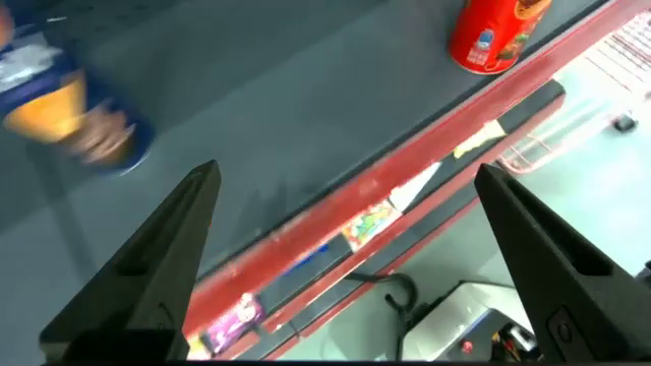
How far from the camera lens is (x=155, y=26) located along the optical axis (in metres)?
0.363

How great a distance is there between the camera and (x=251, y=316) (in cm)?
62.2

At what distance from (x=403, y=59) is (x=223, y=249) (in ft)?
0.792

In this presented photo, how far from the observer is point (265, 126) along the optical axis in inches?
12.00

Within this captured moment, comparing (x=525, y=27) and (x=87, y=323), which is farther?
(x=525, y=27)

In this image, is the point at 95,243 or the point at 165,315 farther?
the point at 95,243

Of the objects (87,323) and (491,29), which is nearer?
(87,323)

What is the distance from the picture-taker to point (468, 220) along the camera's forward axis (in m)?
1.178

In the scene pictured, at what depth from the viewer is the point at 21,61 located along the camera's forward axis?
7.40 inches

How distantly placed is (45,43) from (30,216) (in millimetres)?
173

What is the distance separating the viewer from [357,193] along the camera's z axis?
28.5 cm

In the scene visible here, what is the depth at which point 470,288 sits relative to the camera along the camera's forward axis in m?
0.913

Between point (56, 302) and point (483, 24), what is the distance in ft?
1.350

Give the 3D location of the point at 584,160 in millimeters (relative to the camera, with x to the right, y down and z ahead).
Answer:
(997, -115, 1279)

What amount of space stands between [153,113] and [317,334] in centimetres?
93.5

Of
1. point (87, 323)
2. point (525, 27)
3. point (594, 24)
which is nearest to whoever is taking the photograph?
point (87, 323)

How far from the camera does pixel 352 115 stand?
303 mm

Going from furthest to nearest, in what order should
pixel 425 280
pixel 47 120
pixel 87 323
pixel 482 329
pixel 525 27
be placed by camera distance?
pixel 425 280
pixel 482 329
pixel 525 27
pixel 47 120
pixel 87 323

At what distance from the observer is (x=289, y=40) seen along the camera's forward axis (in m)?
0.342

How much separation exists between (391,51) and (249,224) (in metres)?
0.215

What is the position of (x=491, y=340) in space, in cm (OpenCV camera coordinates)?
(46.2, 42.0, 92.6)

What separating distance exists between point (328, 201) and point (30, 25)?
216mm

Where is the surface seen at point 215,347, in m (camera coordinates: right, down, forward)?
(-0.205, 0.291, 0.612)
